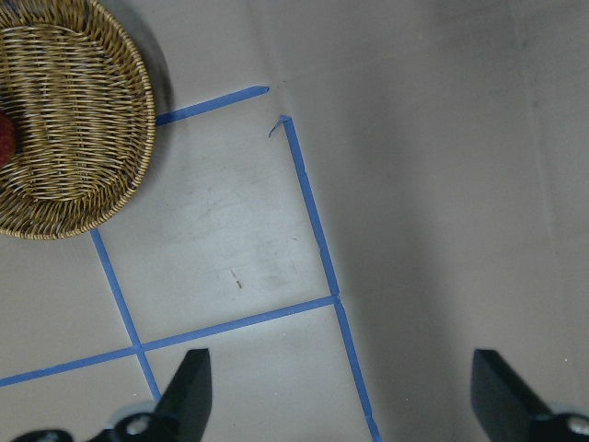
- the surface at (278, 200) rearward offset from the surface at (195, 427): 323 millimetres
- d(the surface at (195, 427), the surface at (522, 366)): 464 millimetres
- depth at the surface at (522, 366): 479 millimetres
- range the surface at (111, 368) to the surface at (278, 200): 278 millimetres
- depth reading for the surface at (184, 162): 445 millimetres
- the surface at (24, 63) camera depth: 424 millimetres
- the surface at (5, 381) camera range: 499 millimetres
